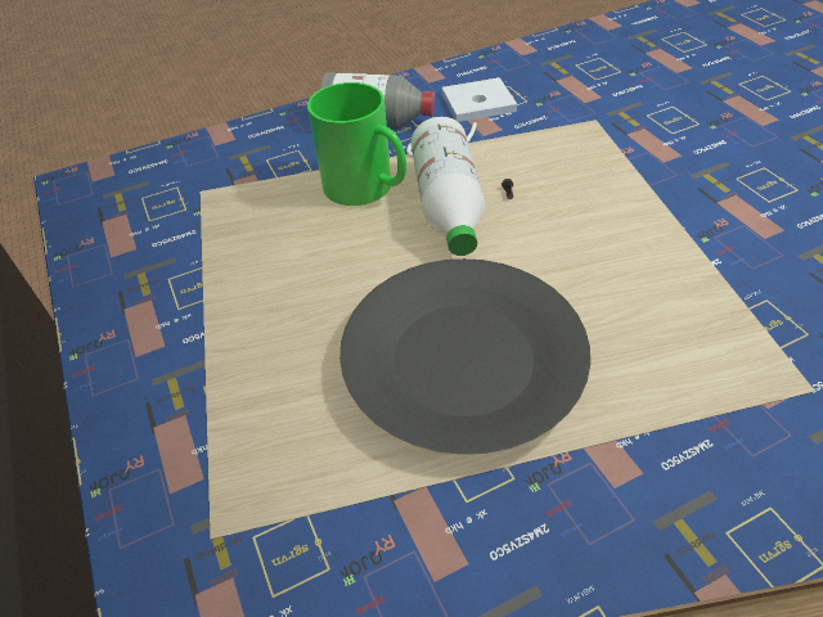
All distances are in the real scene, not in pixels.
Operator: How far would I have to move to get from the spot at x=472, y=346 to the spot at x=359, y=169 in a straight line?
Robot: approximately 25.1 centimetres
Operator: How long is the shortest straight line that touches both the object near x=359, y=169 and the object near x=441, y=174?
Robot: approximately 1.4 centimetres
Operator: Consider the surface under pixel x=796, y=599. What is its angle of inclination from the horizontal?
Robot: approximately 1°
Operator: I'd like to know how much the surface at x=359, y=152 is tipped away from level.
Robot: approximately 90°
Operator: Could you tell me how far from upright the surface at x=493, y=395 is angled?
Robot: approximately 90°
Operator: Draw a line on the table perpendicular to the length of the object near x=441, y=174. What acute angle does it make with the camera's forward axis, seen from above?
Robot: approximately 84°
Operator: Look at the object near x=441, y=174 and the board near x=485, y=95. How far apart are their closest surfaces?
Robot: approximately 9.3 centimetres
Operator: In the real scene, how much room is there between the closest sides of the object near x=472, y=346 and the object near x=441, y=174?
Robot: approximately 0.8 centimetres
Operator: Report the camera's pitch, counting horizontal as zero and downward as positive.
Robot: approximately 48°
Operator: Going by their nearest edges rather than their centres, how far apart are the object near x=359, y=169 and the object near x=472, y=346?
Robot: approximately 12.2 centimetres
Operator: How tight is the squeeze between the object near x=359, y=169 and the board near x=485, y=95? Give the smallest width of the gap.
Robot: approximately 13.8 centimetres
